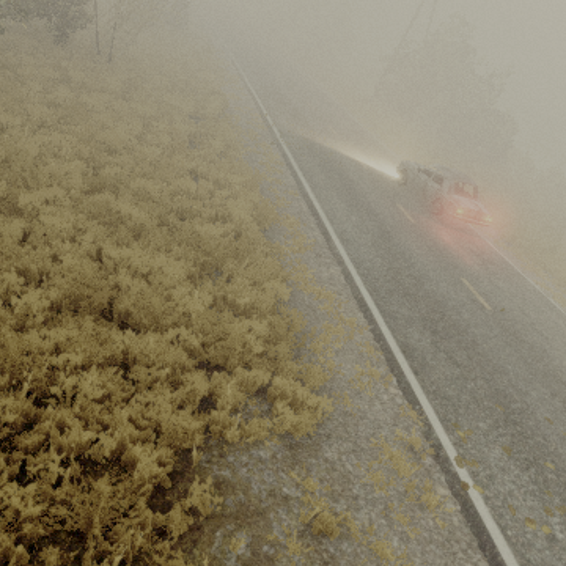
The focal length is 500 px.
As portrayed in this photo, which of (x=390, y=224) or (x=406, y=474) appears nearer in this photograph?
(x=406, y=474)

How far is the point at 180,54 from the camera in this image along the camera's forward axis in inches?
1181

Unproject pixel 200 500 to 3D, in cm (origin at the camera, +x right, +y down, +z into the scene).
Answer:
(-90, 236, 521)

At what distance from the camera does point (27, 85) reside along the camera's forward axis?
14493 mm

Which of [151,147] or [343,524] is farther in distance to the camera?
[151,147]

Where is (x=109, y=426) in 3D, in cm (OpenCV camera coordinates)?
(-208, 172, 571)

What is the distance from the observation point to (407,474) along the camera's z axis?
690cm

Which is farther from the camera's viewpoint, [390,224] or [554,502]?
[390,224]

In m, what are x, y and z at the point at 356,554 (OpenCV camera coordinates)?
(0.81, 3.07, 5.55)

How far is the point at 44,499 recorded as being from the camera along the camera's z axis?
4.55 m

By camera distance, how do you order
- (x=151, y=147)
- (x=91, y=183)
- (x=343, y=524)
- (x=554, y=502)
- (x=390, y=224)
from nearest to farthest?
(x=343, y=524) → (x=554, y=502) → (x=91, y=183) → (x=151, y=147) → (x=390, y=224)

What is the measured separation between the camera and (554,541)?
6722 millimetres

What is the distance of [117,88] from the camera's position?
1758 cm

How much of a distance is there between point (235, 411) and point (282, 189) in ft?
33.6

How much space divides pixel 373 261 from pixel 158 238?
18.7ft

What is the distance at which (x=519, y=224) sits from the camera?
23707mm

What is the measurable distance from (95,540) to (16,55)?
18009 mm

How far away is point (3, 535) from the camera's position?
13.0 ft

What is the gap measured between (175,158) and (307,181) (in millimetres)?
5202

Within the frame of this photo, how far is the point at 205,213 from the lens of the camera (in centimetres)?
1159

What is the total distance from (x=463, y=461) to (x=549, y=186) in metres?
34.9

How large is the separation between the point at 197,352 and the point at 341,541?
10.8 feet

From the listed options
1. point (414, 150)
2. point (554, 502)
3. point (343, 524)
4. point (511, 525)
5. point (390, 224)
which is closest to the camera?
point (343, 524)
